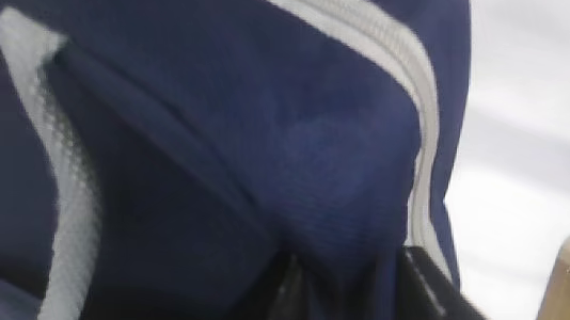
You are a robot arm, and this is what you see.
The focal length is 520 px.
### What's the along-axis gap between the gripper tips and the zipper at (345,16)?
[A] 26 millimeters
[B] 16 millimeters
[A]

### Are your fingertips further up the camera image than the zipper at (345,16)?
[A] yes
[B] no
[B]

